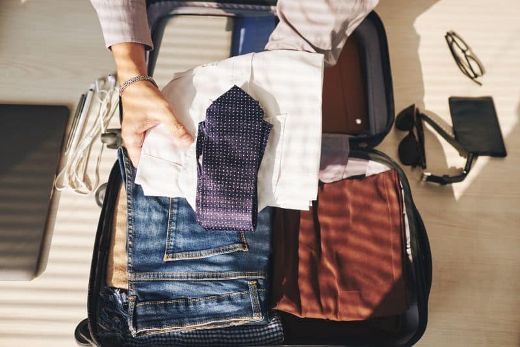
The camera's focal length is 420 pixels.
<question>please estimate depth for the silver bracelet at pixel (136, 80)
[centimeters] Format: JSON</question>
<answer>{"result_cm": 62.0}</answer>
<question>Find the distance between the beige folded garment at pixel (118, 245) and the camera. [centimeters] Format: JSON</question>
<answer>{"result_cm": 66.5}</answer>
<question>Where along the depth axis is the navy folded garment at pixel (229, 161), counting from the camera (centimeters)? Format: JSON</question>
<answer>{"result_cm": 60.8}</answer>
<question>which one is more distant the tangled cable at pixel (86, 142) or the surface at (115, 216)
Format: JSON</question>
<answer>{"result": "tangled cable at pixel (86, 142)"}</answer>
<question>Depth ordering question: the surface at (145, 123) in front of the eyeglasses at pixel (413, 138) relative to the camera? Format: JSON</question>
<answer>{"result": true}</answer>
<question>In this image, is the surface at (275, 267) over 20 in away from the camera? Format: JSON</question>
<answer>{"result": true}</answer>
